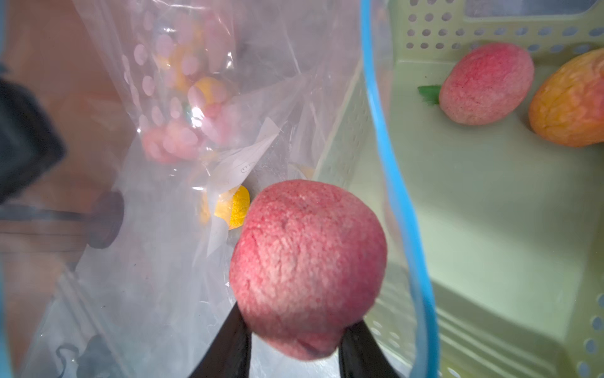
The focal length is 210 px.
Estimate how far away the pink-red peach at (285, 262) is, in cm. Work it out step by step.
Real size ≈ 5.2 cm
Endpoints: (235, 245), (378, 294)
Apparent size = √((378 − 235)² + (294 − 245)²) = 151 px
Depth = focal length × real size / apparent size = 210 × 5.2 / 151 = 7.2 cm
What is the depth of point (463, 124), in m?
0.207
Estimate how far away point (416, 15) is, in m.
0.208
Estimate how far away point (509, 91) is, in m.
0.176
